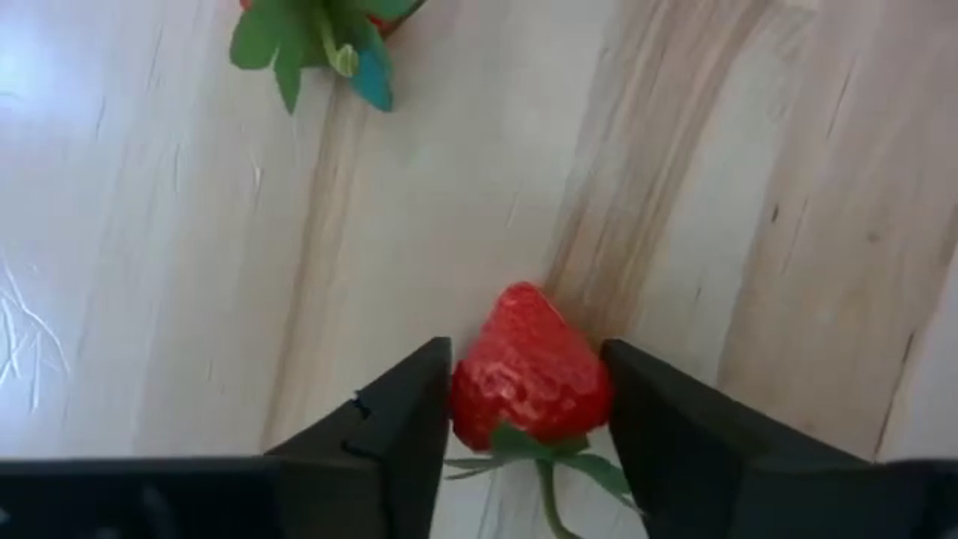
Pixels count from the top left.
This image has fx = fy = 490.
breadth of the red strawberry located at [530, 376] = 1.2 in
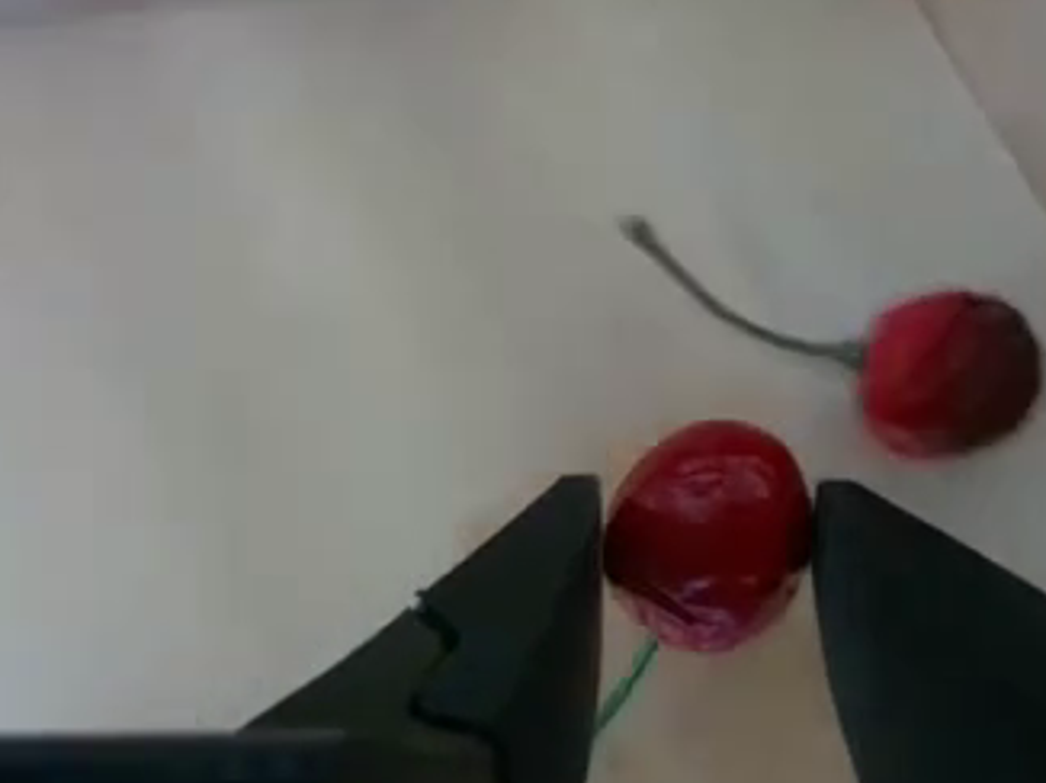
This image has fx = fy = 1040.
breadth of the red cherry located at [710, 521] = 0.9 in
